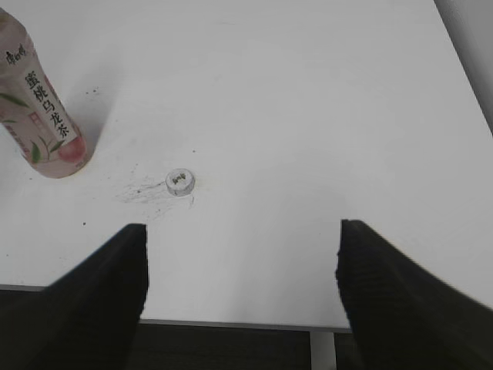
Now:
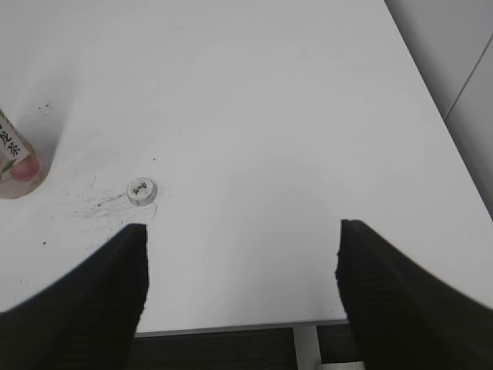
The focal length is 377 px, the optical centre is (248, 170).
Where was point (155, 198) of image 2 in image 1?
[193, 189]
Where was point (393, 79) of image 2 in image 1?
[441, 88]
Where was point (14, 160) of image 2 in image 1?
[62, 141]
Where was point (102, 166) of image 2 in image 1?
[144, 154]
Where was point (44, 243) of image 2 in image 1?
[84, 223]
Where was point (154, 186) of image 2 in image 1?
[192, 177]
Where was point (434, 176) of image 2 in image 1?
[479, 192]
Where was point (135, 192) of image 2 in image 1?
[175, 182]
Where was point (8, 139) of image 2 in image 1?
[59, 120]
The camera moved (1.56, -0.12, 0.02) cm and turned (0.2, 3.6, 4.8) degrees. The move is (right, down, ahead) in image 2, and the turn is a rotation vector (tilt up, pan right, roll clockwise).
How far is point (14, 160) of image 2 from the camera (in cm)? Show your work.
In image 1: (62, 141)
Lens distortion: small
Without the rotation = (62, 141) rotated by (-0.2, -3.6, -4.8) degrees = (30, 159)
Parallax in x = 30 - 14 = 16 px
Pixels from centre = 30 - 248 = -218 px
Depth = (focal length * move right - pixels from centre * move ahead) / parallax = (377 * 1.56 - (-218) * 0.02) / 16 = (588.12 - (-4.36)) / 16 = 592.48 / 16 = 37.0 cm
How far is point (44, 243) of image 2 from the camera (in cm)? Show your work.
In image 1: (84, 223)
Lens distortion: small
Without the rotation = (84, 223) rotated by (-0.2, -3.6, -4.8) degrees = (60, 241)
Parallax in x = 60 - 44 = 16 px
Pixels from centre = 60 - 248 = -188 px
Depth = (focal length * move right - pixels from centre * move ahead) / parallax = (377 * 1.56 - (-188) * 0.02) / 16 = (588.12 - (-3.76)) / 16 = 591.88 / 16 = 37.0 cm
